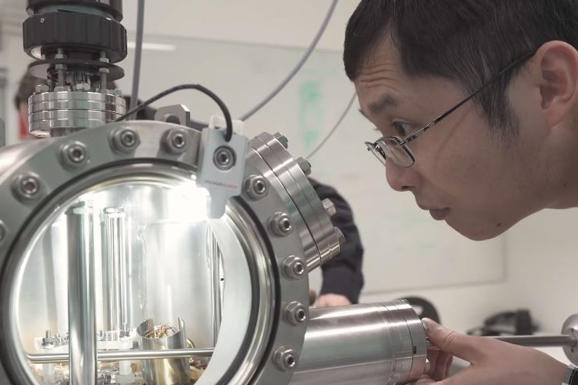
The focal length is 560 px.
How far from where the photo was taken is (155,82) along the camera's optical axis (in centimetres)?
240

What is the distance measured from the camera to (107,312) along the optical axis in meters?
0.52

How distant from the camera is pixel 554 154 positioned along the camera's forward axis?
0.79 meters

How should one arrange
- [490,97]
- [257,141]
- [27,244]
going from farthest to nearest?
1. [490,97]
2. [257,141]
3. [27,244]

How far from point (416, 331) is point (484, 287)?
9.63 ft

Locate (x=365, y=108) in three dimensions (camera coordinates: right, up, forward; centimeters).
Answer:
(11, 12, 80)

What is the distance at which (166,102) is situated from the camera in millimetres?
2223

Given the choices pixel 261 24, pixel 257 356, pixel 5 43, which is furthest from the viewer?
pixel 261 24

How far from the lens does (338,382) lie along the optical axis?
522 mm

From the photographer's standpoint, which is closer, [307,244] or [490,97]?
[307,244]

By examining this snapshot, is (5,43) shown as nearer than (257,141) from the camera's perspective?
No

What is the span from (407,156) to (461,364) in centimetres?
33

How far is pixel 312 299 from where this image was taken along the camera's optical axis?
919 mm

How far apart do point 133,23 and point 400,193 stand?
5.09 feet

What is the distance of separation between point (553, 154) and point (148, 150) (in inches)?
24.7

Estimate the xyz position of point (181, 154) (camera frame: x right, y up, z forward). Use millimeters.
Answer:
(-72, 26, 379)

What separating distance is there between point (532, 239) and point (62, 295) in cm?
319

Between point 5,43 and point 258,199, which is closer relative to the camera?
point 258,199

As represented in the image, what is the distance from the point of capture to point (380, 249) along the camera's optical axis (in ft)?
9.59

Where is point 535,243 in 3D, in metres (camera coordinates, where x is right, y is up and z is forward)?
(1.42, -0.29, 3.23)

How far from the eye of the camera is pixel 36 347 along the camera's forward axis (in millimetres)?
486

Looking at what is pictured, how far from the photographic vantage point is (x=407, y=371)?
56 cm

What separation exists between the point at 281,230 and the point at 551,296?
10.4 feet
